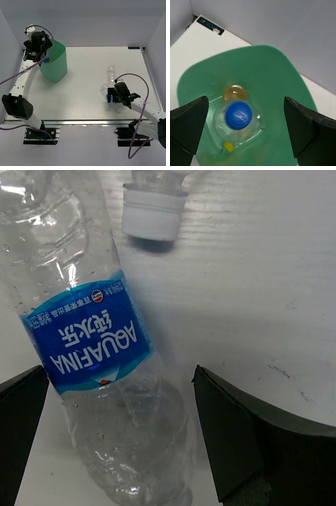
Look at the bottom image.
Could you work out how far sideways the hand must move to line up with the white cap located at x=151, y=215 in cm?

1.5 centimetres to the right

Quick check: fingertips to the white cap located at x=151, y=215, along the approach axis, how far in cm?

4.4 centimetres

